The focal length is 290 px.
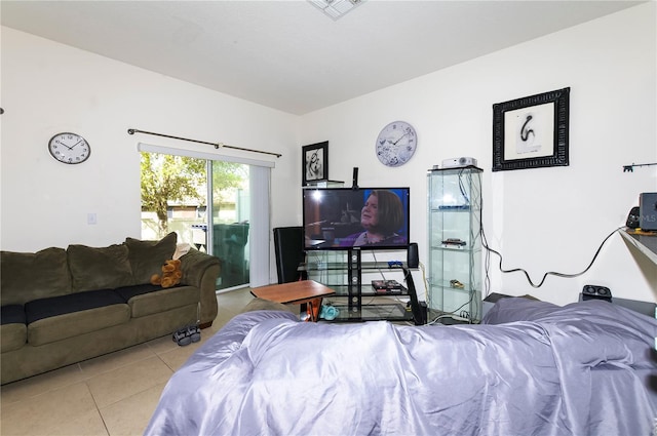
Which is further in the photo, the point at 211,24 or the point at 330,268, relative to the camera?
the point at 330,268

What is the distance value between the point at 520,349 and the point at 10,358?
287 cm

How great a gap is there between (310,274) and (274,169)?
1.89 m

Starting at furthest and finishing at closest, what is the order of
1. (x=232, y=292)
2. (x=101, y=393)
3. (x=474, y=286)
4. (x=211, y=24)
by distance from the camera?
(x=232, y=292)
(x=474, y=286)
(x=211, y=24)
(x=101, y=393)

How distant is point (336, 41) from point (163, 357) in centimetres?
312

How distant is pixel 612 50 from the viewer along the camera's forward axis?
2295 mm

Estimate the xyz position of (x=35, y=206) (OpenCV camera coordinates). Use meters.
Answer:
(-2.63, -0.10, 2.64)

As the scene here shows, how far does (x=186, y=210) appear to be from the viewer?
3955 mm

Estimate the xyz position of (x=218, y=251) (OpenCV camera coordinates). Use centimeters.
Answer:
(-155, 47, 413)

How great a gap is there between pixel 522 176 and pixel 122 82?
4.13 meters

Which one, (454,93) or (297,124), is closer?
(454,93)

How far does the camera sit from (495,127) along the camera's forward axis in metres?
2.88

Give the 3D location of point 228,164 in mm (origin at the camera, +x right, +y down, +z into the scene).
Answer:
(-1429, -762, 4207)

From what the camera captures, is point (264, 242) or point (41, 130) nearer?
point (41, 130)

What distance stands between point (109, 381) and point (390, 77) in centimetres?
387

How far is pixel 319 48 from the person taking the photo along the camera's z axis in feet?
9.15

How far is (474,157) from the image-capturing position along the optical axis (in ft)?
10.1

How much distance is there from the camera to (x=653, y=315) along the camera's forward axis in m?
1.90

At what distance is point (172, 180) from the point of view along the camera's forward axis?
382 centimetres

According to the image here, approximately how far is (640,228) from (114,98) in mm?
4557

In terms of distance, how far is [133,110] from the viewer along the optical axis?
10.5 ft

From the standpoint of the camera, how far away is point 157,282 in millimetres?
2816

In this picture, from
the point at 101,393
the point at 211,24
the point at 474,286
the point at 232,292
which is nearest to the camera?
the point at 101,393
